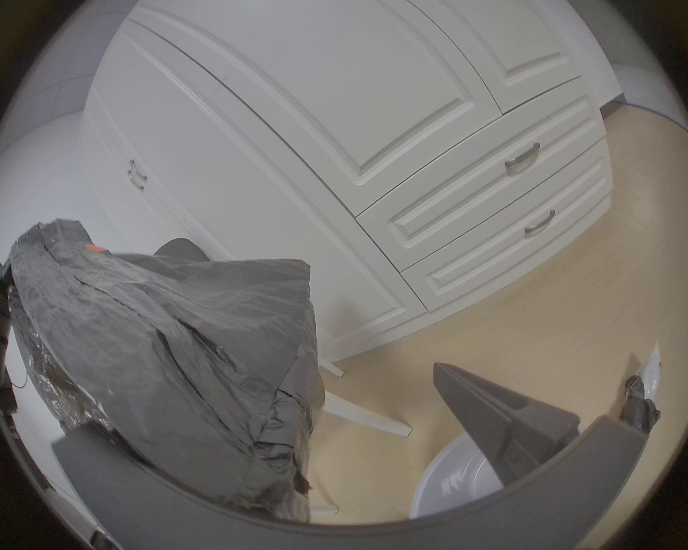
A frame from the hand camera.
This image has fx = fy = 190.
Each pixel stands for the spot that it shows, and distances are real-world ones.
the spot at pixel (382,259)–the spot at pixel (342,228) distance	5 in.
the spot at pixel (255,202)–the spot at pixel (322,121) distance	9 in.
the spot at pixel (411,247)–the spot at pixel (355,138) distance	11 in.
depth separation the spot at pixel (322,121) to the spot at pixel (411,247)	5 in.
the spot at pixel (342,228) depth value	17 in.
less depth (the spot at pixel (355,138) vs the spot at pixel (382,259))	The spot at pixel (355,138).
